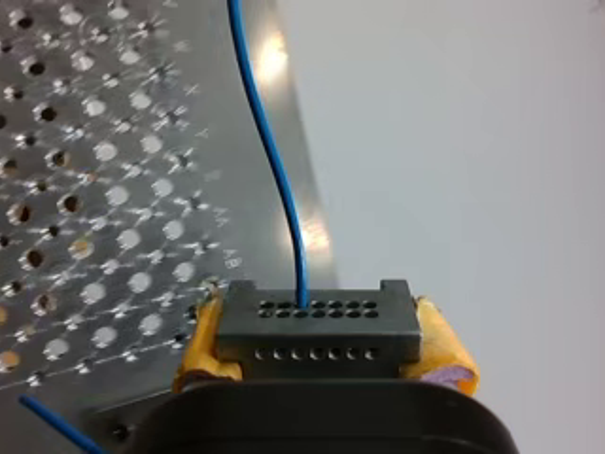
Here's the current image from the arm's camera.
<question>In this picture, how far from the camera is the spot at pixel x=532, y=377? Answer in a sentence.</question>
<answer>The spot at pixel x=532, y=377 appears at a camera distance of 32.0 cm.</answer>
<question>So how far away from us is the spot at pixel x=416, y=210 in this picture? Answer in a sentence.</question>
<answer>The range from the camera to the spot at pixel x=416, y=210 is 29.9 cm.</answer>
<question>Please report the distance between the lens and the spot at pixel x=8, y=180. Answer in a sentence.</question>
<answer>The distance between the lens and the spot at pixel x=8, y=180 is 24.2 cm.</answer>
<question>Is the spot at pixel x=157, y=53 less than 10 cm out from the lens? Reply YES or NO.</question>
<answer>NO.</answer>
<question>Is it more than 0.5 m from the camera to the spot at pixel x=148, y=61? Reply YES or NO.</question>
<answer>NO.</answer>
